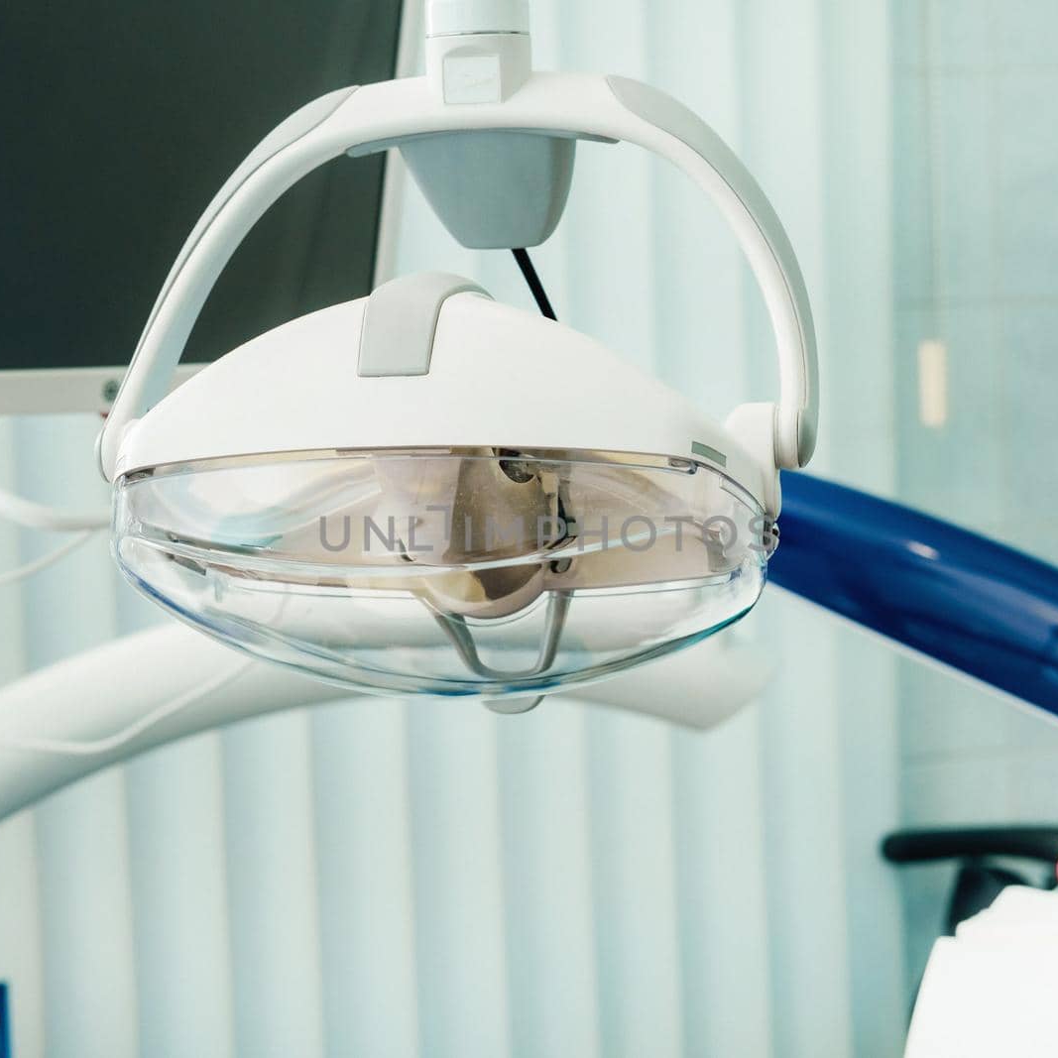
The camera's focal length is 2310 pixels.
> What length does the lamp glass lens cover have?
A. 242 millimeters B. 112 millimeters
A. 242 millimeters
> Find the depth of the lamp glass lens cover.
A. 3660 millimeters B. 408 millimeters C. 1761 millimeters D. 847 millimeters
D. 847 millimeters
